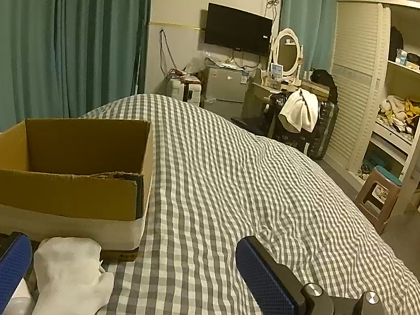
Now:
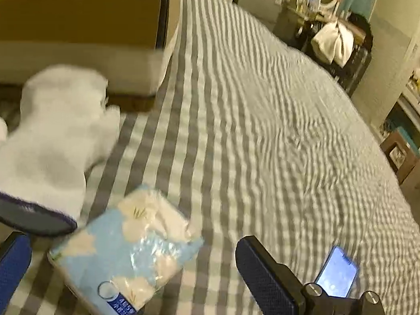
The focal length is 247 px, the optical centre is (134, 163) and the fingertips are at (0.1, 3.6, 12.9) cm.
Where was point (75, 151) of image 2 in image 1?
[86, 310]
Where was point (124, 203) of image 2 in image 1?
out of view
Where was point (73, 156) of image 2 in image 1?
[85, 314]
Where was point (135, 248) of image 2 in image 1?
out of view
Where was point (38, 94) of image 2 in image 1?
[51, 266]
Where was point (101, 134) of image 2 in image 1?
[101, 294]
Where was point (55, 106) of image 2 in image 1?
[65, 275]
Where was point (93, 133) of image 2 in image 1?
[96, 294]
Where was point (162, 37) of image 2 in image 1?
[140, 209]
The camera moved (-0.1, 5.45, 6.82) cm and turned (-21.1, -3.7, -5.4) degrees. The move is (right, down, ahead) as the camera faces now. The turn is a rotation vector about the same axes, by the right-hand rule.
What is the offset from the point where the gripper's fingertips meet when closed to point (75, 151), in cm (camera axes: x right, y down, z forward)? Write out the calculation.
Same point in image 1: (86, 310)
Lens distortion: too large to triangulate
Depth by eye ≈ 14.4 cm
Right of the camera = (x − centre x) × depth / focal length = (75 − 134) × 14.4 / 247 = -3.4 cm
Down from the camera = (y − centre y) × depth / focal length = (151 − 163) × 14.4 / 247 = -0.7 cm
Offset = (right, down, depth) − fingertips = (-3.4, -0.7, 14.4) − (0.1, 3.6, 12.9) = (-3.5, -4.3, 1.5) cm
Between the fingers? no
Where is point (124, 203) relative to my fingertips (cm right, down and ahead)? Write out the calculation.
Same point in image 1: out of view, so can't triangulate
Depth by eye ≈ 14.0 cm
Right of the camera = (x − centre x) × depth / focal length = (124 − 134) × 14.0 / 247 = -0.6 cm
Down from the camera = (y − centre y) × depth / focal length = (203 − 163) × 14.0 / 247 = 2.3 cm
Offset = (right, down, depth) − fingertips = (-0.6, 2.3, 14.0) − (0.1, 3.6, 12.9) = (-0.7, -1.3, 1.1) cm
Between the fingers? maybe
